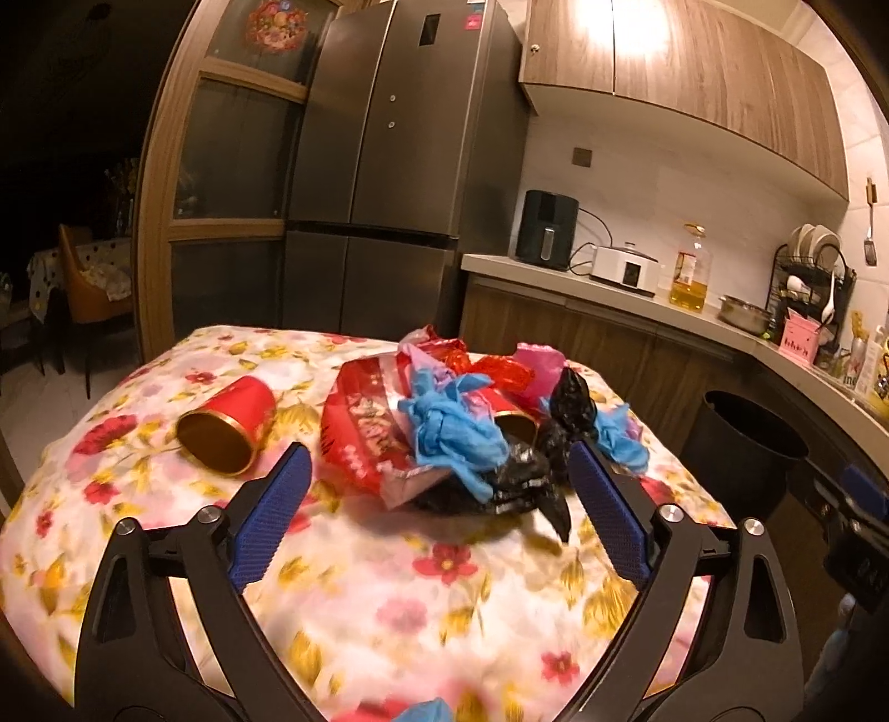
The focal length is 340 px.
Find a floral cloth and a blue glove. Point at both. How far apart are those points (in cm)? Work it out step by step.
Floral cloth: pixel (381, 607), depth ≈ 15.6 cm
Blue glove: pixel (455, 440), depth ≈ 21.9 cm
Gap across the image ≈ 10.3 cm
Depth gap = 21.9 - 15.6 = 6.3 cm
Distance = sqrt(gap across the image^2 + depth gap^2) = sqrt(10.3^2 + 6.3^2) = 12.1 cm
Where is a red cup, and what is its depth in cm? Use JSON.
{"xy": [223, 432], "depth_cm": 22.9}
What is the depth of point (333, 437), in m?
0.245
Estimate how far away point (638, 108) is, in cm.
85.2
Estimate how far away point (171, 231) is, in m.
0.774
